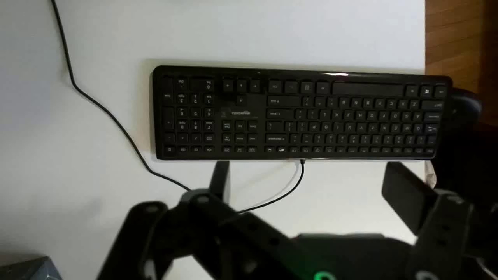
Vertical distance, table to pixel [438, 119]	0.016 m.
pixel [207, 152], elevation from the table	0.022 m.
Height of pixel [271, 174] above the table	0.000 m.
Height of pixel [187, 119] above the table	0.017 m.
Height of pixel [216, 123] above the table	0.018 m.
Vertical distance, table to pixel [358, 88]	0.015 m.
